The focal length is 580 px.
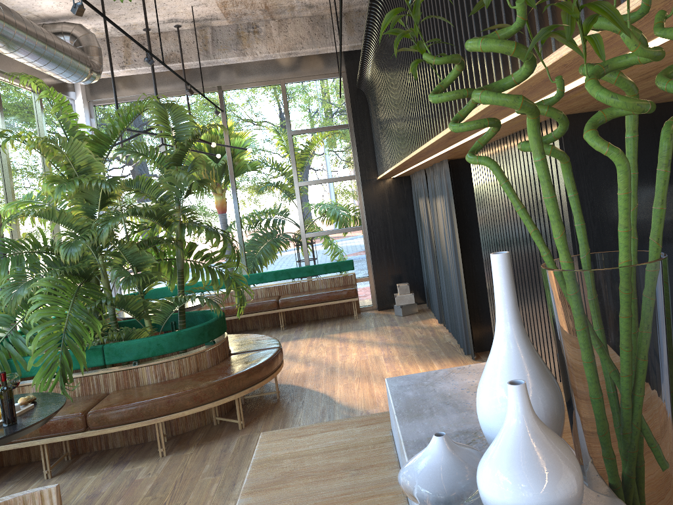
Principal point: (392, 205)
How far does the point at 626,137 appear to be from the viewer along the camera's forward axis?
1.03m

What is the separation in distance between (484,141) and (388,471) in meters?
0.87

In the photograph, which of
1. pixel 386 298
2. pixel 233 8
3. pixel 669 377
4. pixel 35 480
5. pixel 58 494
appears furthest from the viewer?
pixel 386 298

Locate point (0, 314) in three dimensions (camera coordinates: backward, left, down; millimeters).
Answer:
(-4853, 3257, 905)

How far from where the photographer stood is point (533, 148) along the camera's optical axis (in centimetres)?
94

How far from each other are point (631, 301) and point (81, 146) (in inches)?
213

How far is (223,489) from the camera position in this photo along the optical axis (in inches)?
148

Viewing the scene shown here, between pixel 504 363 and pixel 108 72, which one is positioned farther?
pixel 108 72

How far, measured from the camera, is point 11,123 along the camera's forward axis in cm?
698

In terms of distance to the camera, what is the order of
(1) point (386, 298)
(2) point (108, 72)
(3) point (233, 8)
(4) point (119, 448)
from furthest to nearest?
(1) point (386, 298) → (2) point (108, 72) → (3) point (233, 8) → (4) point (119, 448)

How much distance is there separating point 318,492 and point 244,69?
27.6 feet

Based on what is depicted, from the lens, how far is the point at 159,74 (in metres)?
8.91

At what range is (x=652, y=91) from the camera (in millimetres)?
2522

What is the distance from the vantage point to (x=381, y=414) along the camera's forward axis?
183 cm

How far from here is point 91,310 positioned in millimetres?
5997

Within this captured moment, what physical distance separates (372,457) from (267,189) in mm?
7908

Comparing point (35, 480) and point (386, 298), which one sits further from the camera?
point (386, 298)

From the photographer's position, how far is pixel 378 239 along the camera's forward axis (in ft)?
29.8

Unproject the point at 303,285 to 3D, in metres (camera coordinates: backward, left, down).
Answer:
(-9.03, 1.37, 1.23)

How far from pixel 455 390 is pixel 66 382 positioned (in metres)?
4.08

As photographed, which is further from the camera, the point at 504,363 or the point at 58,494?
the point at 58,494

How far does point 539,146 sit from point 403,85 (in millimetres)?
4028

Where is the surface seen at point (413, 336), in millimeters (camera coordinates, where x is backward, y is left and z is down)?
(-7154, -267, 1600)
